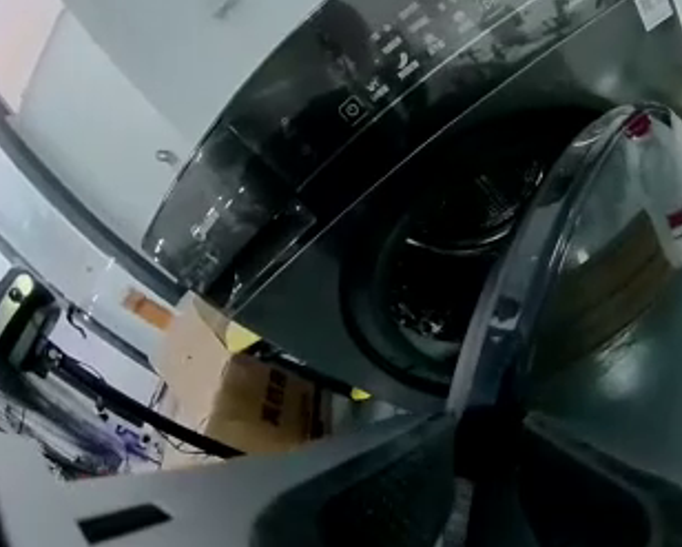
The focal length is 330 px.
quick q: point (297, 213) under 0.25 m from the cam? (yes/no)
No.
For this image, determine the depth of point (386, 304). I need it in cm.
39.7
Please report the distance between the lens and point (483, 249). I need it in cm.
33.2
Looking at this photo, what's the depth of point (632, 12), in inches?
6.3
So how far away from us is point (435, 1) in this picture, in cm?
19.9
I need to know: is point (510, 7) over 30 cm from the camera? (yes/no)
No.
